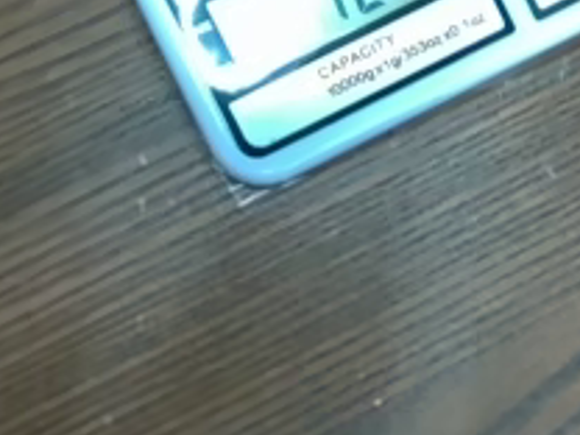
Prompt: Depth of the spot at (138, 352) from the viewer? Measure in centimeters. No need to be exact. Say it as you would aloud.
Response: Twenty-two centimetres

Prompt: What's the distance from my viewpoint to the spot at (34, 96)? Measure in centimeters. No need to be exact. Say it as you would aloud.
Response: Twenty-two centimetres

Prompt: depth of the spot at (179, 9)
Measure in centimeters. No need to be exact. Say it as you would aloud.
Response: Twenty centimetres

